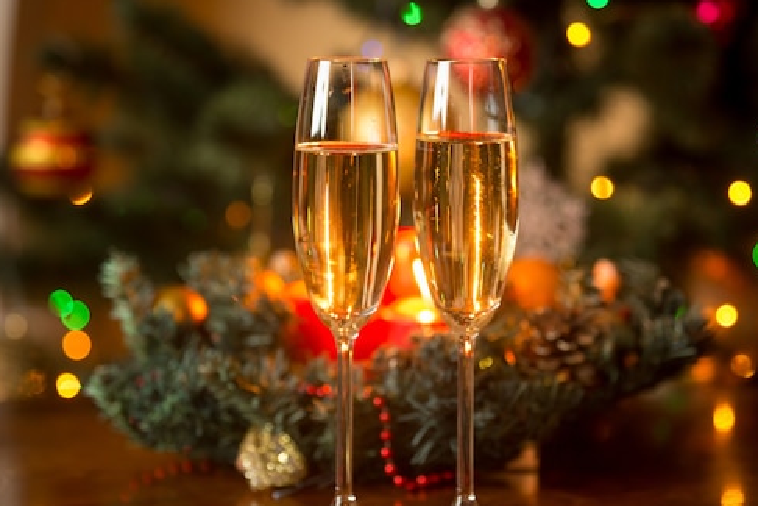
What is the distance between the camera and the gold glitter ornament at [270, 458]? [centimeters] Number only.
110.2
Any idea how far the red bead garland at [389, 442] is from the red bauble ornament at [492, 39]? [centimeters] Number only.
71.5
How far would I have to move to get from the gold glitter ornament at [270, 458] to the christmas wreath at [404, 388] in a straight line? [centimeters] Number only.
7.7
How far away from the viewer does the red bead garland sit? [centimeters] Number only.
111.1
